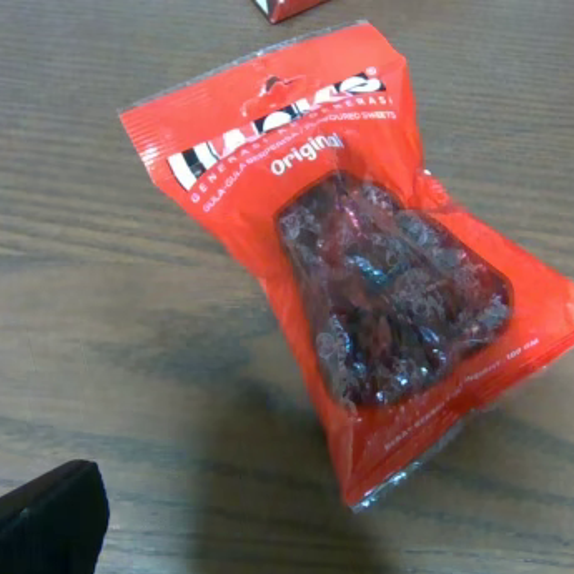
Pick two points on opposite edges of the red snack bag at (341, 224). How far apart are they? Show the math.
Real size ≈ 15.3 cm
Endpoints: (226, 68), (479, 409)
Size in the image = sqrt((479 - 226)^2 + (409 - 68)^2) = 425 px
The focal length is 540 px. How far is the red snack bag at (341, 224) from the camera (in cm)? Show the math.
Depth = focal length * real size / size in the image = 540 * 15.3 / 425 = 19.4 cm
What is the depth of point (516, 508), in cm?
19.0
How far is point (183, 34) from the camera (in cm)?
26.2
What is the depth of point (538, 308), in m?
0.187
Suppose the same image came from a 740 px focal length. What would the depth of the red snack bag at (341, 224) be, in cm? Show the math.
Depth = focal length * real size / size in the image = 740 * 15.3 / 425 = 26.6 cm
